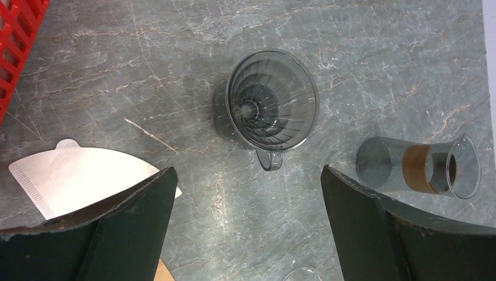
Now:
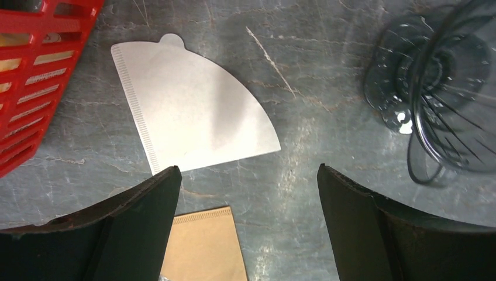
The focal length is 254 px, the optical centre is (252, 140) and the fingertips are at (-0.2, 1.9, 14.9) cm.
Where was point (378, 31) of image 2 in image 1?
[211, 96]
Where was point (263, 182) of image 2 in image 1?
[179, 224]
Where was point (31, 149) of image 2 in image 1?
out of view
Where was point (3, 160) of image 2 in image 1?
out of view
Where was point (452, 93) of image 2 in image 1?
[267, 116]
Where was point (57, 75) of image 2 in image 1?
out of view
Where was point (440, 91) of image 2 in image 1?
[261, 117]
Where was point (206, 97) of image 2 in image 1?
[108, 176]
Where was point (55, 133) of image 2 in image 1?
out of view
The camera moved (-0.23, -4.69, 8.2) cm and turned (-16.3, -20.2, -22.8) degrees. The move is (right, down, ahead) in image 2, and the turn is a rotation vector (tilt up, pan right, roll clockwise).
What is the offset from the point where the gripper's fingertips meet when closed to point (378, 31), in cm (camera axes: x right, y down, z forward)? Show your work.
Match in image 1: (211, 96)
Lens distortion: small
Without the rotation = (211, 96) rotated by (16.3, 20.2, 22.8) degrees = (339, 19)
Disparity in x = 339 - 378 = -39 px
Pixels from centre = 339 - 252 = 87 px
Depth = (focal length * move right - pixels from centre * move ahead) / disparity = (254 * (-0.23) - 87 * 8.2) / (-39) = (-58.42 - 713.4) / (-39) = -771.82 / (-39) = 19.8 cm
Right of the camera: about 10.0 cm
Down from the camera: about -8.7 cm
From the fingertips = (right, down, depth) - fingertips = (10.0, -8.7, 19.8) - (-0.2, 1.9, 14.9) = (10.2, -10.6, 4.9) cm
Would the fingertips close on that exact spot? no
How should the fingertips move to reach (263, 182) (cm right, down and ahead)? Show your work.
Match in image 1: (179, 224)
Lens distortion: small
Without the rotation = (179, 224) rotated by (16.3, 20.2, 22.8) degrees = (259, 133)
Disparity in y = 133 - 182 = -49 px
Pixels from centre = 133 - 140 = -7 px
Depth = (focal length * move down - pixels from centre * move ahead) / disparity = (254 * (-4.69) - (-7) * 8.2) / (-49) = (-1191.26 - (-57.4)) / (-49) = -1133.86 / (-49) = 23.1 cm
Right of the camera = (x - centre x) * depth / focal length = (263 - 252) * 23.1 / 254 = 1.0 cm
Down from the camera = (y - centre y) * depth / focal length = (182 - 140) * 23.1 / 254 = 3.8 cm
From the fingertips = (right, down, depth) - fingertips = (1.0, 3.8, 23.1) - (-0.2, 1.9, 14.9) = (1.2, 1.9, 8.2) cm
Would the fingertips close on that exact spot? no
